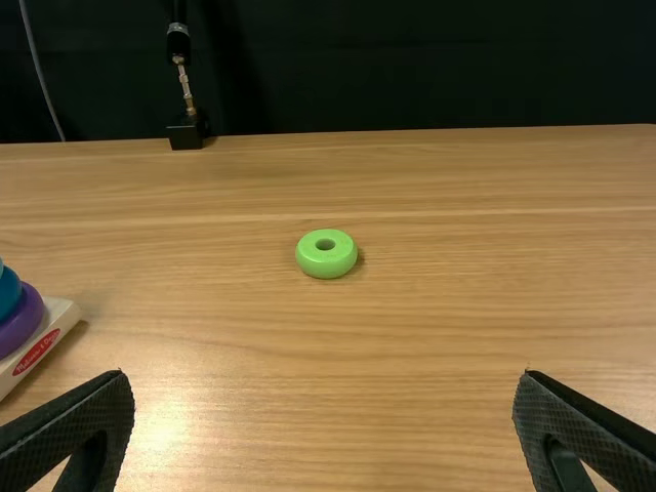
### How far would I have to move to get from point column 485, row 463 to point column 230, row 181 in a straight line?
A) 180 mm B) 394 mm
B

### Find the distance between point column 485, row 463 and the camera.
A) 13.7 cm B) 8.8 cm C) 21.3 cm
C

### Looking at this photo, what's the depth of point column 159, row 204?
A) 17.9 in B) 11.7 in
A

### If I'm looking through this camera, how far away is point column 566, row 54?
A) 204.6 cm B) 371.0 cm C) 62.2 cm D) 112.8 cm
C

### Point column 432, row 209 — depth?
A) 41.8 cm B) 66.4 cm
A

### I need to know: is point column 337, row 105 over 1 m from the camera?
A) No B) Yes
A

